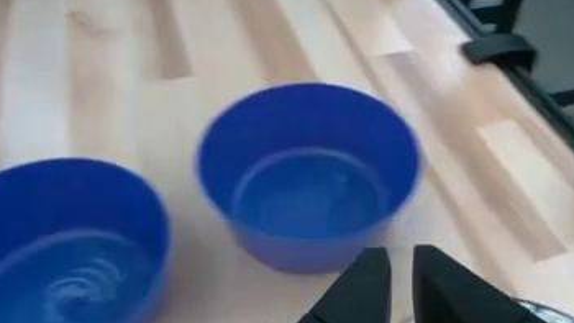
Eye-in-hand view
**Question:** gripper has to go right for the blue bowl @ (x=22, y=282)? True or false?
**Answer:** false

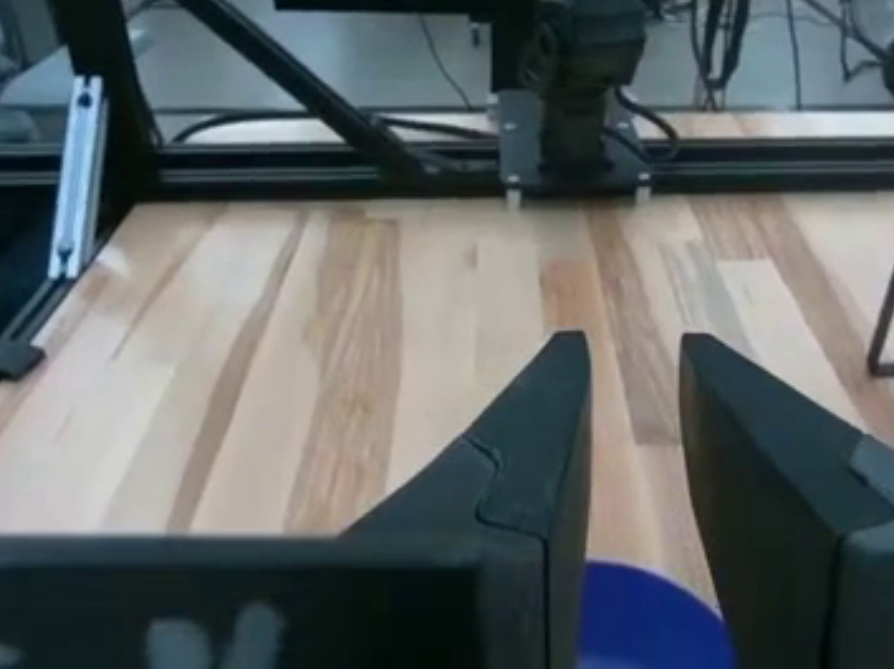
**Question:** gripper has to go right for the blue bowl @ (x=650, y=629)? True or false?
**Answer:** true

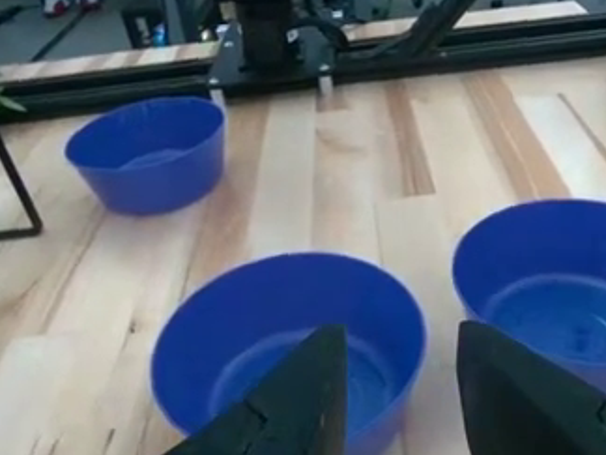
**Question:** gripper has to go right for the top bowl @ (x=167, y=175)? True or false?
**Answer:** false

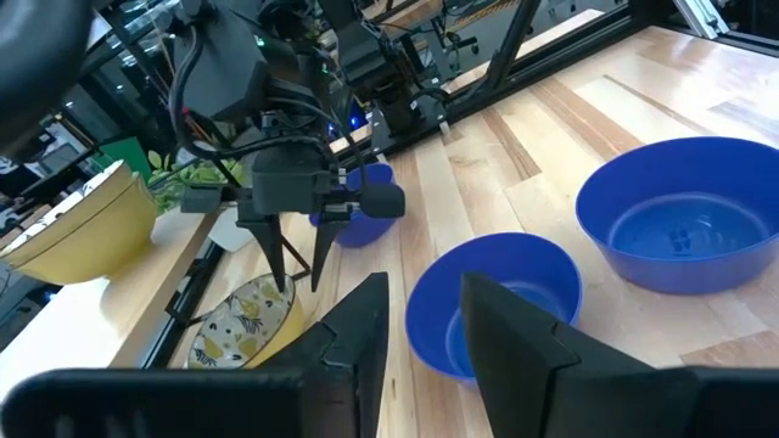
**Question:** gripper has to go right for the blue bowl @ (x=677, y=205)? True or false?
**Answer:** true

